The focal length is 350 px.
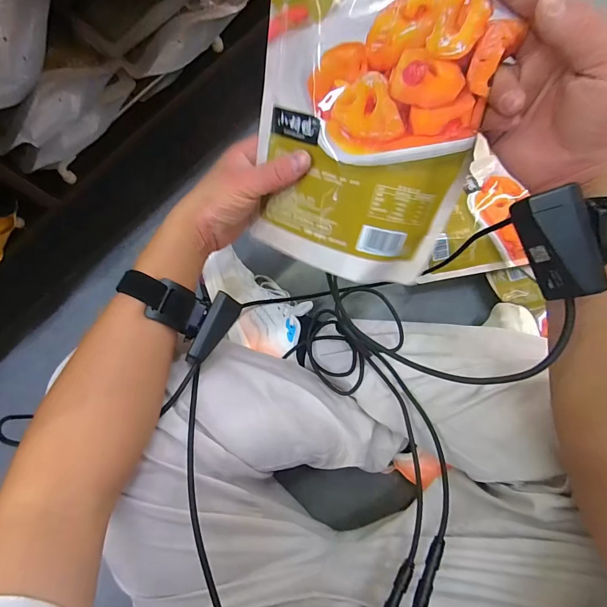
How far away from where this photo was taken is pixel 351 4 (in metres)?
0.242

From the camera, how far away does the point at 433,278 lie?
0.529m

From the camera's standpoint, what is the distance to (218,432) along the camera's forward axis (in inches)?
12.84

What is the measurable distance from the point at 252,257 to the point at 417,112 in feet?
1.137

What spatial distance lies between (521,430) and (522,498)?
0.191 ft

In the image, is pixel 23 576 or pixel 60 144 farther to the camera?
pixel 60 144

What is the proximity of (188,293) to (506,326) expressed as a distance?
387 mm

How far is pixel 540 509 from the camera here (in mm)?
316

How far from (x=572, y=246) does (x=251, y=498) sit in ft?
1.151

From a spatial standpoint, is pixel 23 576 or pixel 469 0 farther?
pixel 469 0

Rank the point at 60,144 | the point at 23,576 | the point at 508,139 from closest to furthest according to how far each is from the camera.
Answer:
the point at 23,576, the point at 508,139, the point at 60,144

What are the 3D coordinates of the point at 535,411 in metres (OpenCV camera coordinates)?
(0.204, 0.099, 0.340)

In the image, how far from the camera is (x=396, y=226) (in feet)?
0.971

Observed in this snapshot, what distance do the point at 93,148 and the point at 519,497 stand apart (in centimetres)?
60.6

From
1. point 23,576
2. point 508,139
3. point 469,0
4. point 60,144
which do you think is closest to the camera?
point 23,576

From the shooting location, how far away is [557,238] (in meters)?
0.243

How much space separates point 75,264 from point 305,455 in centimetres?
50.2

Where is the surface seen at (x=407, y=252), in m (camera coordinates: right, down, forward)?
(0.084, -0.042, 0.312)

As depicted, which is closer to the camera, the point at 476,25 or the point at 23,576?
the point at 23,576

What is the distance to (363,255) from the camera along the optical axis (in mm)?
309

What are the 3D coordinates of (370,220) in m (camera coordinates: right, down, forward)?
(0.050, -0.065, 0.293)

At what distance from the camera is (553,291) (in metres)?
0.255

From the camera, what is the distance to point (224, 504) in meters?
0.345
